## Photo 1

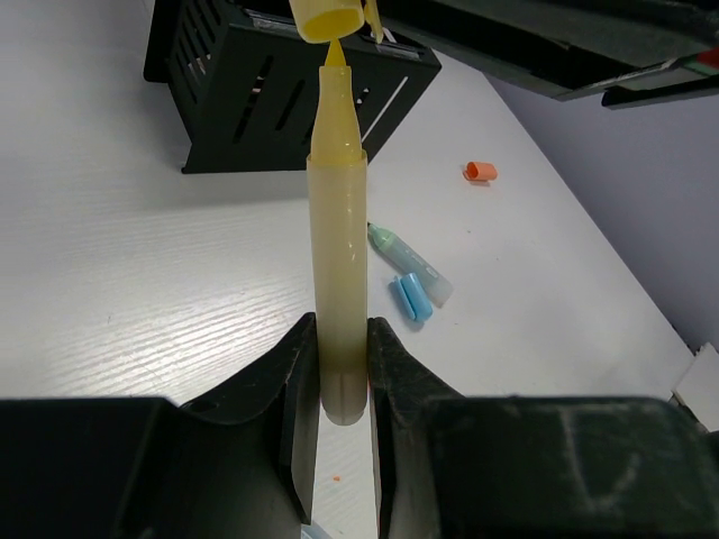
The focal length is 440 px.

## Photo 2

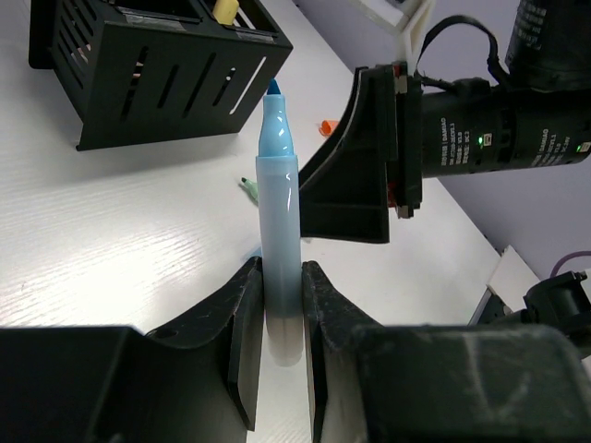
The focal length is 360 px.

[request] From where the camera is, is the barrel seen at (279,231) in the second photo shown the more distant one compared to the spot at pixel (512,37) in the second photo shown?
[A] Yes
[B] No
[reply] B
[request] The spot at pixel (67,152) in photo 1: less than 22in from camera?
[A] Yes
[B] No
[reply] A
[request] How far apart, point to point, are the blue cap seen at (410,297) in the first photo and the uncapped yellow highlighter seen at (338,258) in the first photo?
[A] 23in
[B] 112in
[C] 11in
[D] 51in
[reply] C
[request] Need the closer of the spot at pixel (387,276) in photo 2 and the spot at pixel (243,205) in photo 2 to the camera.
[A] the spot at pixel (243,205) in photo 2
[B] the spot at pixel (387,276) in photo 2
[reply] A
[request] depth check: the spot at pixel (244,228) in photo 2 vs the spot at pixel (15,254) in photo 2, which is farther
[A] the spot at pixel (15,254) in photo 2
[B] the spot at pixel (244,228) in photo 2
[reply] B
